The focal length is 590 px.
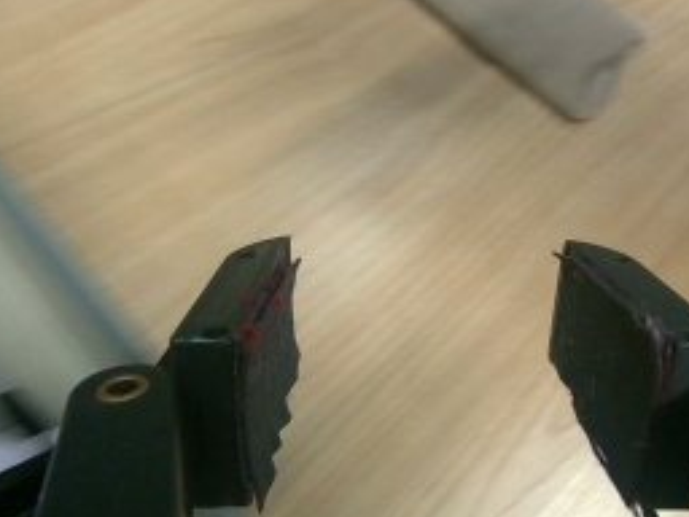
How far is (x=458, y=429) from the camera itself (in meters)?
0.20

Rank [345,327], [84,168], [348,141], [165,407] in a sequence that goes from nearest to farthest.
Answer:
1. [165,407]
2. [345,327]
3. [84,168]
4. [348,141]

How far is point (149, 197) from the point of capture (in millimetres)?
232

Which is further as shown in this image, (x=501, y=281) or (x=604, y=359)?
(x=501, y=281)

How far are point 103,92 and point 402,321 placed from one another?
16.2cm

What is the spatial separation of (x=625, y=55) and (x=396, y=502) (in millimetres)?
255

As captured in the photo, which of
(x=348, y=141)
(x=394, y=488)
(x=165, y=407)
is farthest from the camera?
(x=348, y=141)

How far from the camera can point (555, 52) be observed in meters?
0.29

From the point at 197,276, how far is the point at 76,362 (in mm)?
49

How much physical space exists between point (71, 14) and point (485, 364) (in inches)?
9.60

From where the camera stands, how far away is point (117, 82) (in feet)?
0.85

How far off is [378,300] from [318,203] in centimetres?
4.8

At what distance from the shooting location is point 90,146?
242 millimetres

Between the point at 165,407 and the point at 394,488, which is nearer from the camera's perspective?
the point at 165,407

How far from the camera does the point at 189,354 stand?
0.07m

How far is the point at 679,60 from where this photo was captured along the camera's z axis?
30.8 centimetres

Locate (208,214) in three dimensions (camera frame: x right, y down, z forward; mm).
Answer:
(-53, -17, 231)

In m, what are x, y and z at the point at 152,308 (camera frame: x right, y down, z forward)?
(-0.068, 0.018, 0.209)

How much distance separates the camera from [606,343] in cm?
8.3

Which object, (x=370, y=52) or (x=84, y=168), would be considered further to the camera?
(x=370, y=52)

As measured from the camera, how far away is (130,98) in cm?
25.6

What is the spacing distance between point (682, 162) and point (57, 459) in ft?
0.96

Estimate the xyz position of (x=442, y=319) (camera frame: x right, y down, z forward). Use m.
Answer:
(0.037, 0.023, 0.219)
